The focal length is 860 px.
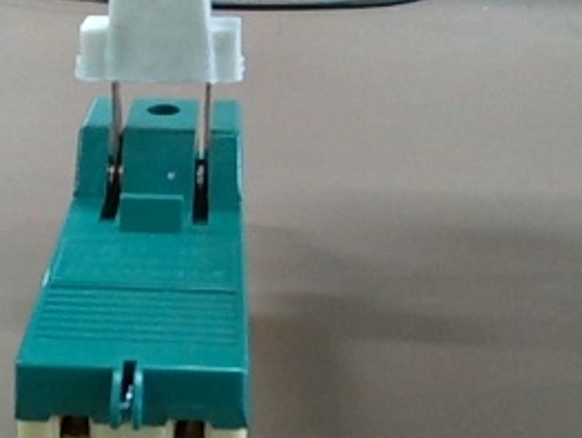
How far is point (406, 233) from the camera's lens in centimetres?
27.5

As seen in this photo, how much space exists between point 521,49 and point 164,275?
365mm

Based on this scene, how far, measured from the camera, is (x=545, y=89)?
426 millimetres

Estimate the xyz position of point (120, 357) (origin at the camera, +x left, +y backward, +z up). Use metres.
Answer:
(0.031, -0.155, -0.025)

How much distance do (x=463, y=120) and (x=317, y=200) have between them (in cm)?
11.2

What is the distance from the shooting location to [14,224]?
265mm

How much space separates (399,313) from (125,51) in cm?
9.9

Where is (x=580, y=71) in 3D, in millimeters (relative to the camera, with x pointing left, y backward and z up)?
(-145, -457, 75)

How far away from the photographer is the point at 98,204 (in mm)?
207

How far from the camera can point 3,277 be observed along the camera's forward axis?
23.4cm

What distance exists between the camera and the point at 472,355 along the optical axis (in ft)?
0.711

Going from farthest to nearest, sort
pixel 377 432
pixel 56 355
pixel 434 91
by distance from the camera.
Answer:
pixel 434 91, pixel 377 432, pixel 56 355

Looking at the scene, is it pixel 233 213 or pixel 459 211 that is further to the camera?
pixel 459 211

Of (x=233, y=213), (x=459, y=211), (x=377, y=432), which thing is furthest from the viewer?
(x=459, y=211)

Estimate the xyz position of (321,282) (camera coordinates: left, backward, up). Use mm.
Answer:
(-8, -244, -18)

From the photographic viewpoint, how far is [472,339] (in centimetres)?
22.3

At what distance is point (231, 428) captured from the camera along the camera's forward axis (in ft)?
0.519

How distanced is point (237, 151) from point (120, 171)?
1.17 inches

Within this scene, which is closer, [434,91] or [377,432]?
[377,432]

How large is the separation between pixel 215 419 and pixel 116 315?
29mm

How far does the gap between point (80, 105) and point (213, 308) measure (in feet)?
0.743

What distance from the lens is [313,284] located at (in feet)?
0.794
